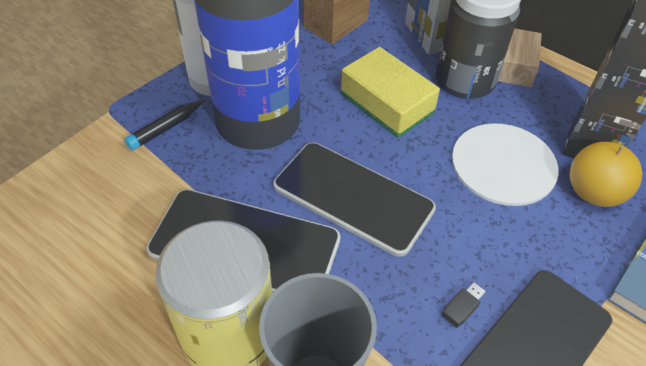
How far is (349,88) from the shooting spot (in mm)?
635

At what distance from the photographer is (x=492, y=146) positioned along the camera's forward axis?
23.88 inches

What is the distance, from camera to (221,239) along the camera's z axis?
40.8 centimetres

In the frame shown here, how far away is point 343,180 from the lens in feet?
1.87

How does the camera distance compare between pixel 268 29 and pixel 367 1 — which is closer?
pixel 268 29

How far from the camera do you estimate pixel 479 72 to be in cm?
61.8

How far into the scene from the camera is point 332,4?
66.4 cm

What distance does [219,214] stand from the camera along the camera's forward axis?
544 mm

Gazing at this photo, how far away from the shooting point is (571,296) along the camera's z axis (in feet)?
1.64

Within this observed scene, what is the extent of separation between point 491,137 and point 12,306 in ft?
1.52

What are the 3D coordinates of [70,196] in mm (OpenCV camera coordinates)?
(-235, 12, 564)

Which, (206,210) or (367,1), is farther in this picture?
(367,1)

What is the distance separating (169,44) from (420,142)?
51.87 inches

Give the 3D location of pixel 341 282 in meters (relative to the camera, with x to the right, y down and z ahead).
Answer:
(0.012, 0.065, 0.394)

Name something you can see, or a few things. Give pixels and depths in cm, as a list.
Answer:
- marker (161, 125): 60.4 cm
- coaster (505, 165): 59.2 cm
- phone (356, 198): 55.8 cm
- can (215, 293): 38.3 cm

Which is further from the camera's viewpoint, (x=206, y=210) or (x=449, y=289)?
(x=206, y=210)

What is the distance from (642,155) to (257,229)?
0.39 meters

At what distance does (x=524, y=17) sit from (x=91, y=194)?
83.0 cm
